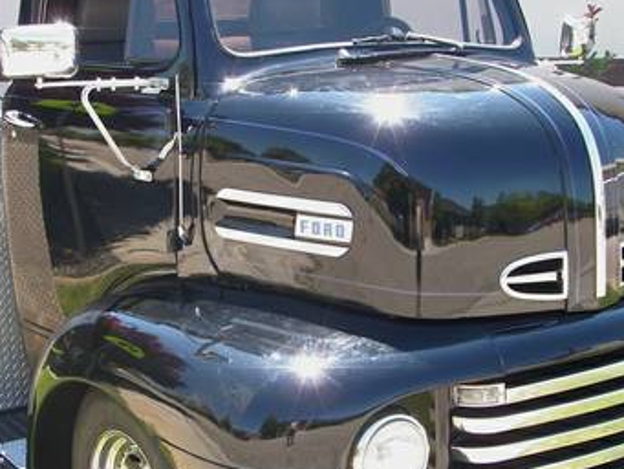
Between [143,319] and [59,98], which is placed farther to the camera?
[59,98]

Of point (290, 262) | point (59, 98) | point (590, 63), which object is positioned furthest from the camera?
point (590, 63)

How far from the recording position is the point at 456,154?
319cm

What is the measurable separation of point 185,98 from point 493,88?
973mm

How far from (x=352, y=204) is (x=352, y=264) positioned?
0.54ft

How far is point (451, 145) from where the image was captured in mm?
3204

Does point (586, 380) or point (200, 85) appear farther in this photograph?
point (200, 85)

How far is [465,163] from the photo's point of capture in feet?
10.5

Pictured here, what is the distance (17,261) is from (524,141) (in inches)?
89.3

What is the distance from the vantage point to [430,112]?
3.28 m

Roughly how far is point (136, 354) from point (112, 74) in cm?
124

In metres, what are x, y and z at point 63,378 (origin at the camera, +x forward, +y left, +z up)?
(3.53, 0.76, -0.44)

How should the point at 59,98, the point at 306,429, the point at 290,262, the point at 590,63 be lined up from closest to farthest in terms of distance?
the point at 306,429, the point at 290,262, the point at 59,98, the point at 590,63

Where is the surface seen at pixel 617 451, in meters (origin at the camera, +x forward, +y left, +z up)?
(3.26, -0.83, -0.59)

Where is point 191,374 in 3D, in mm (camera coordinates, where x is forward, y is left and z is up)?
(3063, 316, -367)

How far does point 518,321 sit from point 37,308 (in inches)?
82.9

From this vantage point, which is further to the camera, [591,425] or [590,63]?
[590,63]

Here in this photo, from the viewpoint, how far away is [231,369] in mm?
3004

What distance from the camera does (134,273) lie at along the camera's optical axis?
12.9 ft

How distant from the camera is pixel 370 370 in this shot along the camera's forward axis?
2.92 metres

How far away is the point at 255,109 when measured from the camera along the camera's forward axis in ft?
11.6

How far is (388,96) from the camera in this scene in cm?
341

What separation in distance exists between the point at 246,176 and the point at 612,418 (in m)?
1.24
